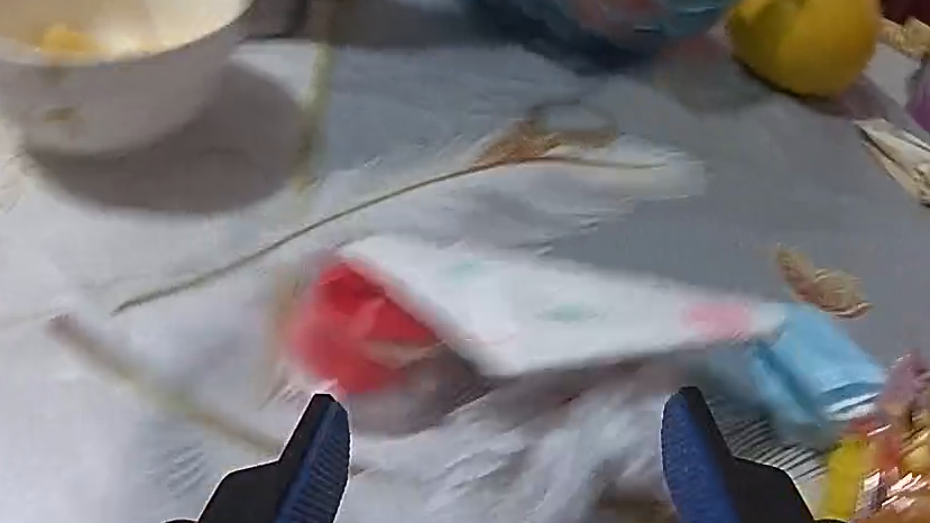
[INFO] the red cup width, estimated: 3.7cm.
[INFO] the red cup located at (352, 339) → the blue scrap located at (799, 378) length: 14.6cm.
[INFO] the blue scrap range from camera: 21.7cm.
